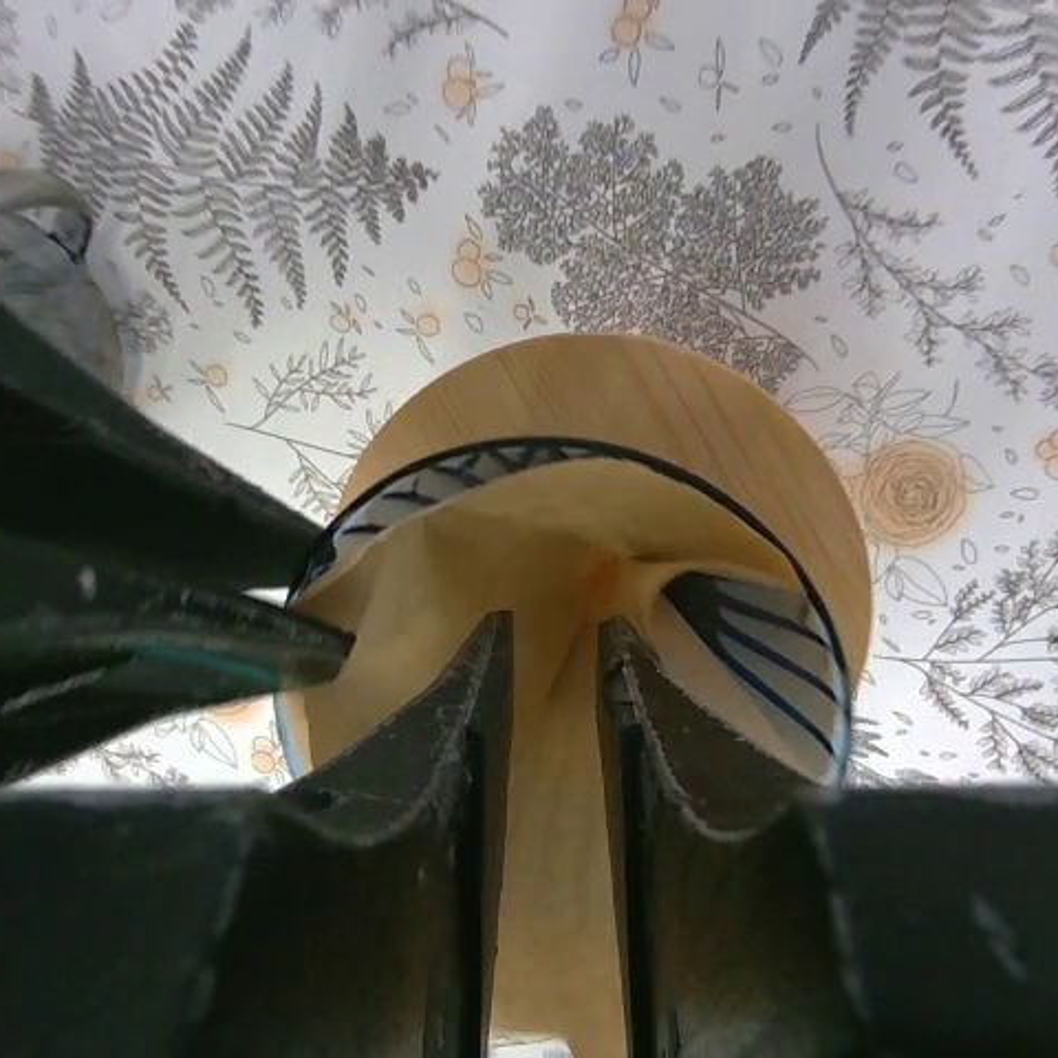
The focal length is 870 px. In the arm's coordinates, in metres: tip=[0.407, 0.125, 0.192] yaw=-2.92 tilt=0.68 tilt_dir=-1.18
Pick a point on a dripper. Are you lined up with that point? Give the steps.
Dripper: at (754, 649)
Where the gripper would land if lowered vertically: (564, 606)
Offset right in the image ≈ 0.034 m
Offset up in the image ≈ 0.000 m
Image right, in the arm's axes = (cos(yaw), sin(yaw)) = (cos(-2.92), sin(-2.92)) = (-0.976, -0.220)
Image up, in the arm's axes = (-sin(yaw), cos(yaw)) = (0.220, -0.976)
Move = offset right × image right + offset up × image up = 0.034 × (-0.976, -0.220) + 0.000 × (0.220, -0.976) = (-0.033, -0.007) m
New position = tip + move = (0.407, 0.125) + (-0.033, -0.007) = (0.374, 0.118) m
Distance to move = √((-0.033)² + (-0.007)²) = 0.034 m
Lined up (within 0.02 m)? 0.034 ≥ 0.02, so no
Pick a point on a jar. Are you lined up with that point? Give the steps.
Jar: at (18, 243)
Where the gripper would land if lowered vertically: (564, 606)
Offset right in the image ≈ -0.219 m
Offset up in the image ≈ 0.087 m
Image right, in the arm's axes = (cos(yaw), sin(yaw)) = (cos(-2.92), sin(-2.92)) = (-0.976, -0.220)
Image up, in the arm's axes = (-sin(yaw), cos(yaw)) = (0.220, -0.976)
Move = offset right × image right + offset up × image up = -0.219 × (-0.976, -0.220) + 0.087 × (0.220, -0.976) = (0.233, -0.037) m
New position = tip + move = (0.407, 0.125) + (0.233, -0.037) = (0.640, 0.088) m
Distance to move = √(0.233² + (-0.037)²) = 0.236 m
Lined up (within 0.02 m)? 0.236 ≥ 0.02, so no
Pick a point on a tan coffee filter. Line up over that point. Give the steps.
Tan coffee filter: at (525, 527)
Where the gripper would land if lowered vertically: (564, 606)
Offset right in the image ≈ -0.005 m
Offset up in the image ≈ 0.019 m
Image right, in the arm's axes = (cos(yaw), sin(yaw)) = (cos(-2.92), sin(-2.92)) = (-0.976, -0.220)
Image up, in the arm's axes = (-sin(yaw), cos(yaw)) = (0.220, -0.976)
Move = offset right × image right + offset up × image up = -0.005 × (-0.976, -0.220) + 0.019 × (0.220, -0.976) = (0.009, -0.017) m
New position = tip + move = (0.407, 0.125) + (0.009, -0.017) = (0.416, 0.108) m
Distance to move = √(0.009² + (-0.017)²) = 0.019 m
Lined up to begin with (within 0.02 m)? 0.019 < 0.02, so yes
